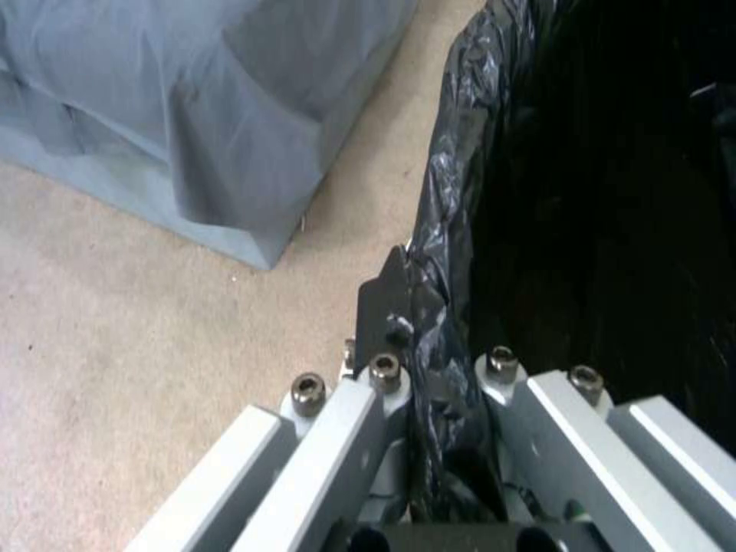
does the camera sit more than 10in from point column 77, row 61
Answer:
Yes.
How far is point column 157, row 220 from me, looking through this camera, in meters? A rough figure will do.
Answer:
Roughly 0.65m.
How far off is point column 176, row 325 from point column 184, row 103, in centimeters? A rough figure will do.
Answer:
Estimated: 31cm.
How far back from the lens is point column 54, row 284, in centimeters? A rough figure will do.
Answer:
About 69cm.
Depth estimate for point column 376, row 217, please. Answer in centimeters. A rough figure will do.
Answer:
I'd say 58cm.
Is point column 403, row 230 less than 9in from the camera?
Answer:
No.
